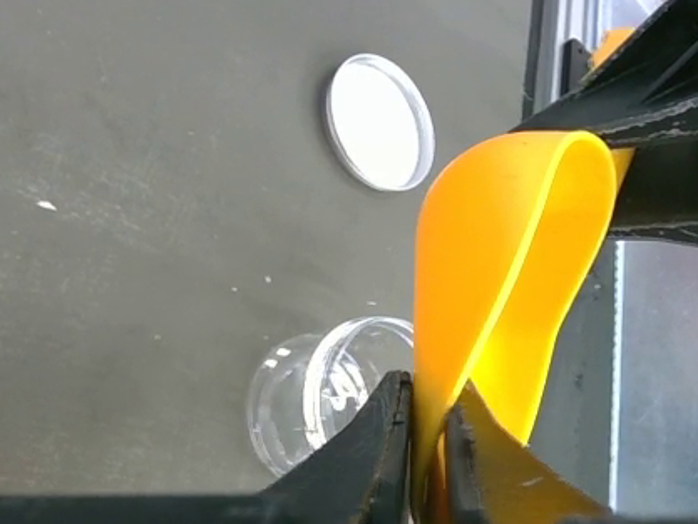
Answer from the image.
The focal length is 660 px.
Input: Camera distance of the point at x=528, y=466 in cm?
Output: Looking through the camera, the point at x=528, y=466 is about 9 cm away.
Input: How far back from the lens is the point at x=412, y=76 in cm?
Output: Relative to the camera, the point at x=412, y=76 sits at a depth of 45 cm.
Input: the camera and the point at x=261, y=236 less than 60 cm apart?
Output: yes
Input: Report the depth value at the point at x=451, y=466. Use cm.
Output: The distance between the lens and the point at x=451, y=466 is 9 cm.
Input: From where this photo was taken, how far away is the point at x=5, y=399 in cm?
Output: The point at x=5, y=399 appears at a camera distance of 26 cm.
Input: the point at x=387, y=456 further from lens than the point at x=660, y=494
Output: no
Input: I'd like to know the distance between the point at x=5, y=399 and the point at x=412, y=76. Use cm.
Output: The point at x=5, y=399 and the point at x=412, y=76 are 32 cm apart.
